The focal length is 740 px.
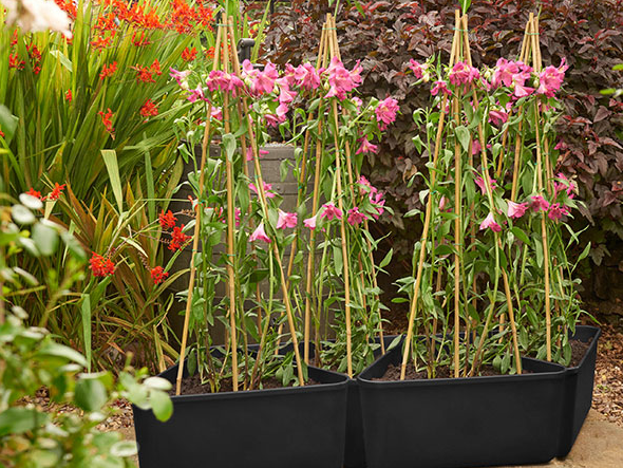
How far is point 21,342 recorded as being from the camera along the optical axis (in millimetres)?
732

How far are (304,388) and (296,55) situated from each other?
1.49m

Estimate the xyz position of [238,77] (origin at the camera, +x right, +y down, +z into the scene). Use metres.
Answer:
(-0.17, -0.37, 1.74)

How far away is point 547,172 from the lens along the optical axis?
206 cm

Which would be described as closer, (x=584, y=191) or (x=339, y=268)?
(x=339, y=268)

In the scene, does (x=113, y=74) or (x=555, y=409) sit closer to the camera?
(x=555, y=409)

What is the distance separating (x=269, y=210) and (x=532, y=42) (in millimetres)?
918

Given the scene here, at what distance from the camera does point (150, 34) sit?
8.56 feet

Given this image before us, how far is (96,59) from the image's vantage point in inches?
106

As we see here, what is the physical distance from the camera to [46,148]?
237cm

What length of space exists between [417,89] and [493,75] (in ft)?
2.43

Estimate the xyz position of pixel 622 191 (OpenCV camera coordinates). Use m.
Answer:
(1.07, -0.15, 2.53)

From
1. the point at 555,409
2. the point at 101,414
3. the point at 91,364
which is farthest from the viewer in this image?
the point at 91,364

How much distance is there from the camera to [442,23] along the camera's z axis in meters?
2.66

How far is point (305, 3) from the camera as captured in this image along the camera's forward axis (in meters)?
2.95

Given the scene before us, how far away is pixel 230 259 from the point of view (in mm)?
1832

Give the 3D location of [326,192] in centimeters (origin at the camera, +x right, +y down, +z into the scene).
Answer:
(4, -11, 202)

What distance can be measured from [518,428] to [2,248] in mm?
1433

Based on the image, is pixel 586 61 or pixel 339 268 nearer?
pixel 339 268

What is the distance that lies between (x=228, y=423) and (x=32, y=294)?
0.96 m

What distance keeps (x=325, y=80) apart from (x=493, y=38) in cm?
94

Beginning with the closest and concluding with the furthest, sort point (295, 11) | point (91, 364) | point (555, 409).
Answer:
point (555, 409) < point (91, 364) < point (295, 11)

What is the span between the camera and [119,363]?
8.31 feet
